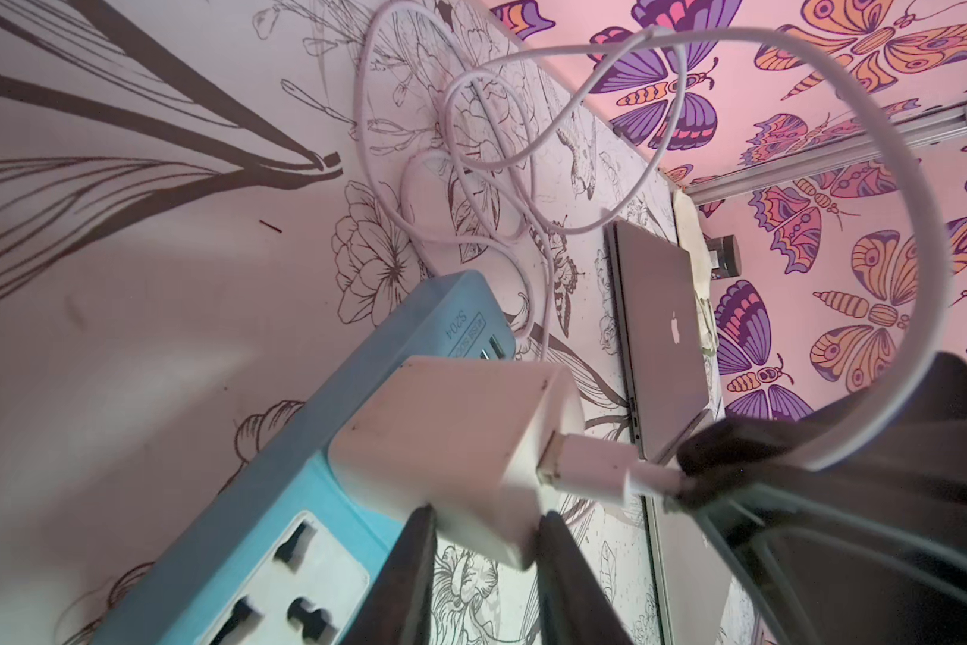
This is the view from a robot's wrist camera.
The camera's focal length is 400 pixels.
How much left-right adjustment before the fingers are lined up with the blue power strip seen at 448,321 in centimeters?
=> Left 1.5 cm
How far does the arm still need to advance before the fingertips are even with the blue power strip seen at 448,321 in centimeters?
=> Around 7.6 cm
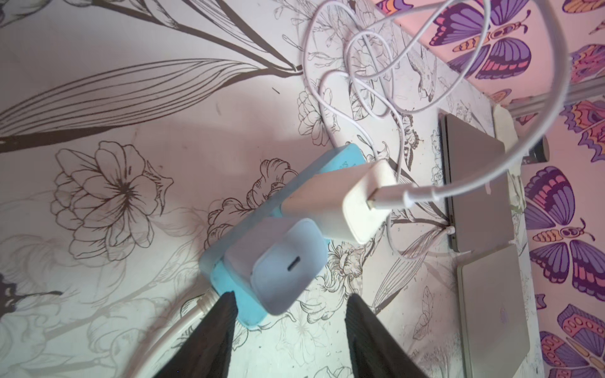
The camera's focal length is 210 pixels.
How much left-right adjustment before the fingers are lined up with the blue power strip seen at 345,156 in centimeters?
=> Right 4.6 cm
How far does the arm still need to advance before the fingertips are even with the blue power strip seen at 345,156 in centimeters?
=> Around 11.4 cm
